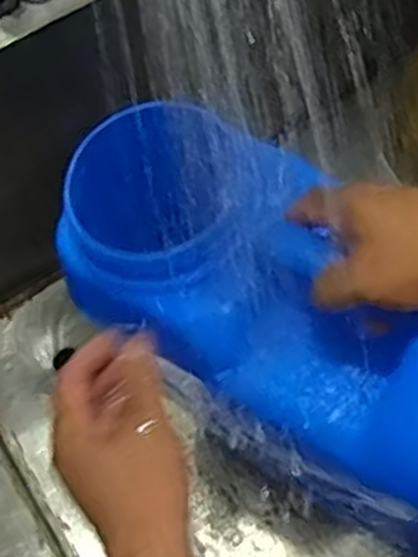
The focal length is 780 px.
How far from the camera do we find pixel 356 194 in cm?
39.3

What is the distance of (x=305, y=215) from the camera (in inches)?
16.99

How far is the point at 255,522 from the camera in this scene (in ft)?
2.743

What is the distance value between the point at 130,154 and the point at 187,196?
1.67 inches

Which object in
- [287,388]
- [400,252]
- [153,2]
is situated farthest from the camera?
[153,2]

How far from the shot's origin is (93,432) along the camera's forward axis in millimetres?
438

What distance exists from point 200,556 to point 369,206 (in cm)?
57.6

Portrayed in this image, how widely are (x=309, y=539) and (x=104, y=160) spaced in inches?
20.79

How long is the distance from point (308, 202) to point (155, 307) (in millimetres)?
115

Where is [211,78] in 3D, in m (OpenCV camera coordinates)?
(0.003, -0.166, 0.647)

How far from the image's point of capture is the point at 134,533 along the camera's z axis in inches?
15.85

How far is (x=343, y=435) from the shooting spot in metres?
0.463

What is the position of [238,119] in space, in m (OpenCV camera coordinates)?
(0.026, -0.136, 0.666)

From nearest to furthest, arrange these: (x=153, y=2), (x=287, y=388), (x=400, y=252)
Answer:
(x=400, y=252) → (x=287, y=388) → (x=153, y=2)

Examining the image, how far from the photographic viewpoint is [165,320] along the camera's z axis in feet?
1.563

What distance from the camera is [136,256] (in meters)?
0.471

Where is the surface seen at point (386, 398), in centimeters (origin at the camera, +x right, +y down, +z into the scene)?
(10.3, 6.9, 44.5)

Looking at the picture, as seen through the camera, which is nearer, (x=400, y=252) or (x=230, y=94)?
(x=400, y=252)

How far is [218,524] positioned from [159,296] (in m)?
0.443

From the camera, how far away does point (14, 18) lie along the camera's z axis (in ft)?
1.960

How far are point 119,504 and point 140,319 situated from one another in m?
0.119
